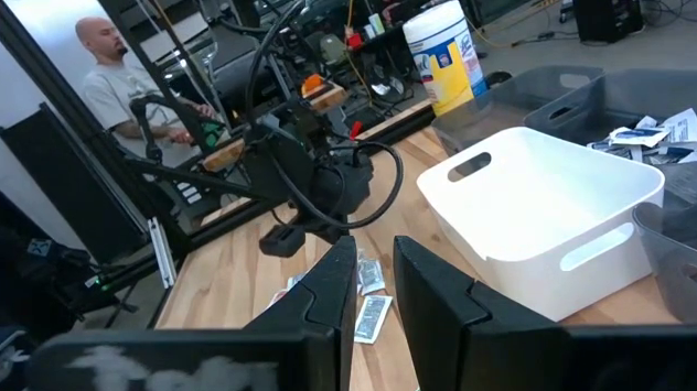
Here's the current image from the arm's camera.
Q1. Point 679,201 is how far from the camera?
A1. About 300mm.

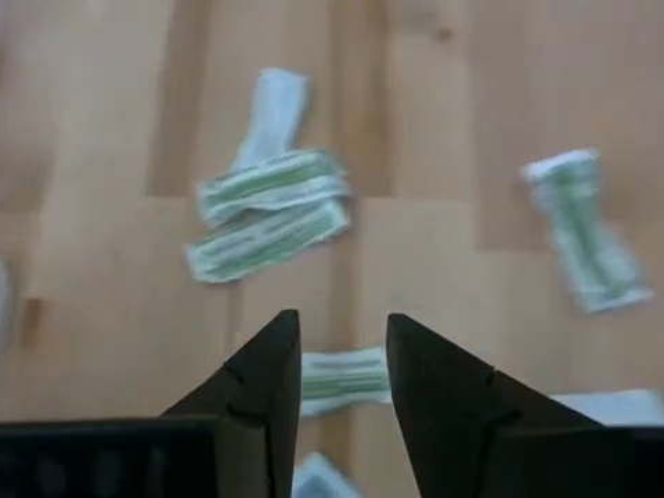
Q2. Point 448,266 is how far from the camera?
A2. About 167mm.

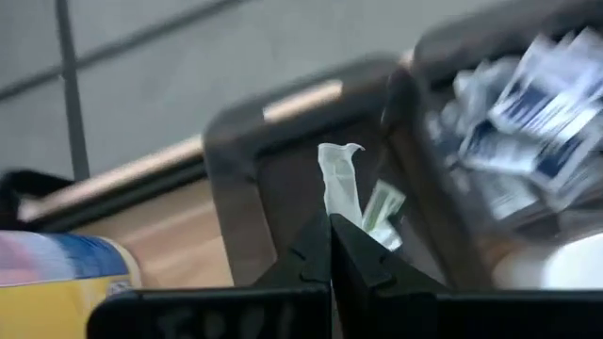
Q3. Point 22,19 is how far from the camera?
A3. About 1588mm.

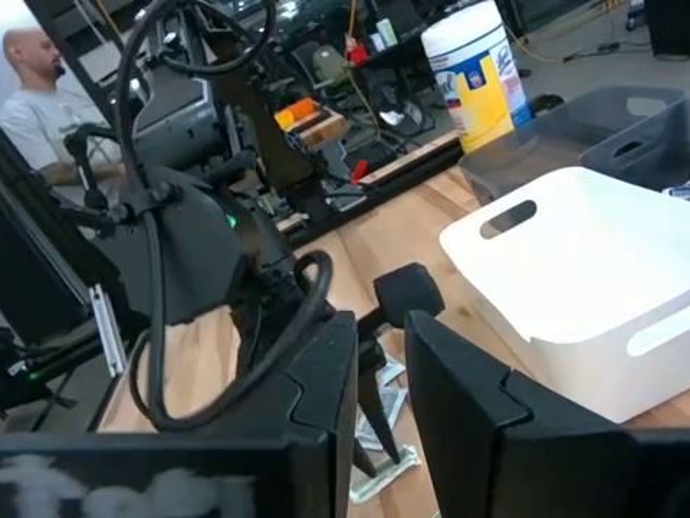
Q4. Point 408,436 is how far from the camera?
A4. About 347mm.

